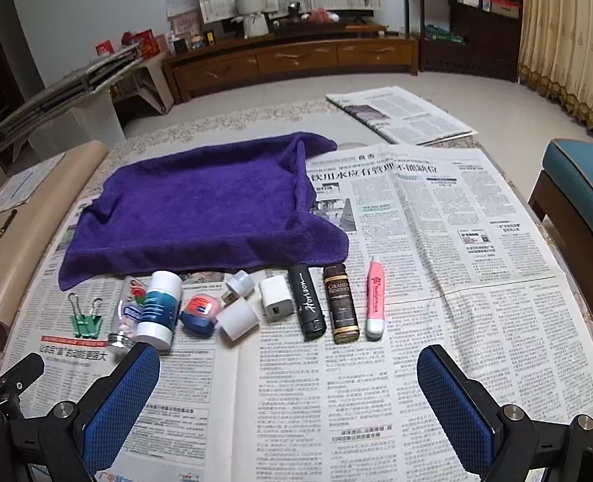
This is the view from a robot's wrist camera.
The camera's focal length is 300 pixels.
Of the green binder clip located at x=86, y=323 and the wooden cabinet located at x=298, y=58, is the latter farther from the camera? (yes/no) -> Yes.
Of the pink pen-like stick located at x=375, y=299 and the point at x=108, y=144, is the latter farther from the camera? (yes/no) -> Yes.
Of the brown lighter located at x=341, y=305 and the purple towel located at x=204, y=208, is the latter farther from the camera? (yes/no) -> Yes.
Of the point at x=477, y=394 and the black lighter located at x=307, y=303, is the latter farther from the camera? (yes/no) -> Yes.
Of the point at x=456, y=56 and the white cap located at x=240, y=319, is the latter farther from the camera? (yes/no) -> No.
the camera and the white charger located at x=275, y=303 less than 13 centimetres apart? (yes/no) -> No.
